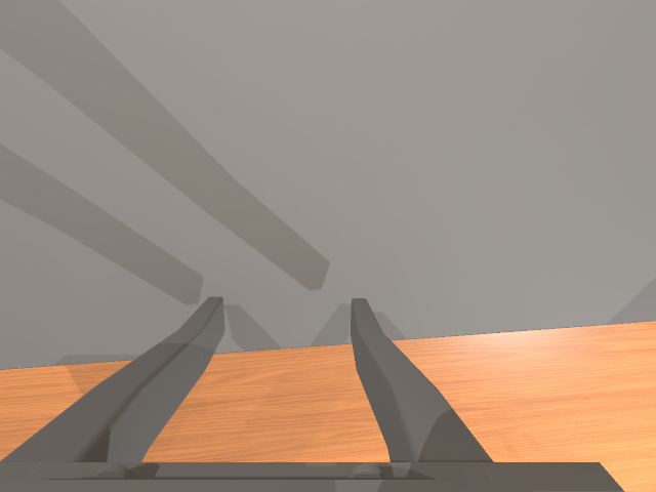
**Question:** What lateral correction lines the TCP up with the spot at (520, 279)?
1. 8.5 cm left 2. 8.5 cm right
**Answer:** 2

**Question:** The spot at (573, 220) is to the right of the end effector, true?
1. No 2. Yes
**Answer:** 2

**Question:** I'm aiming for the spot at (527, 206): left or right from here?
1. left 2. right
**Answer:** 2

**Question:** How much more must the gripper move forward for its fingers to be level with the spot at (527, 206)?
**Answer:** 0.8 cm

